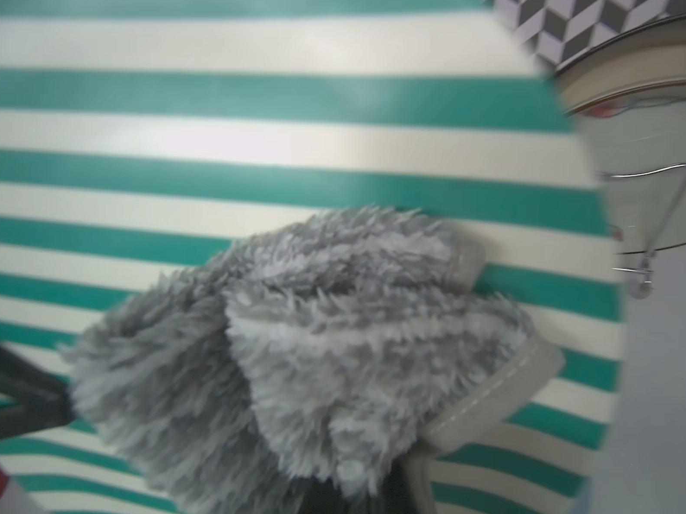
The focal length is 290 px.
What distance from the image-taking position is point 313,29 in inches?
2.40

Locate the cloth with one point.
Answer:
(309, 348)

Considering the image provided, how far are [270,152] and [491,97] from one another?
0.049 meters

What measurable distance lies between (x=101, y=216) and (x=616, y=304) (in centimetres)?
14.2

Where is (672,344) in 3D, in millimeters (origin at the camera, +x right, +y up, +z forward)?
(304, -75, 282)

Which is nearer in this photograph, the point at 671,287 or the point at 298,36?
the point at 298,36

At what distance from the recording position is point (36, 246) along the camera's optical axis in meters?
0.086

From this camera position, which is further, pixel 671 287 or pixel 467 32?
pixel 671 287

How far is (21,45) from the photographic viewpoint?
0.217 ft

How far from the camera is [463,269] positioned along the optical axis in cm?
7.1

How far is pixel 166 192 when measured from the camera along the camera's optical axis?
7.5cm

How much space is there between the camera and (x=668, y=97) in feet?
0.612

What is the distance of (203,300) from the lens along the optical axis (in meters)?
0.069

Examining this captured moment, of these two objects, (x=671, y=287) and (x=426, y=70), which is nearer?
(x=426, y=70)

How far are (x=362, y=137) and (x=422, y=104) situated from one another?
1.4 cm

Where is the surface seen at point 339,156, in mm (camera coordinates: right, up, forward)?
(-1, 22, 69)

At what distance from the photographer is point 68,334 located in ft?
0.311

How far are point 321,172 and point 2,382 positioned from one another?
134 mm
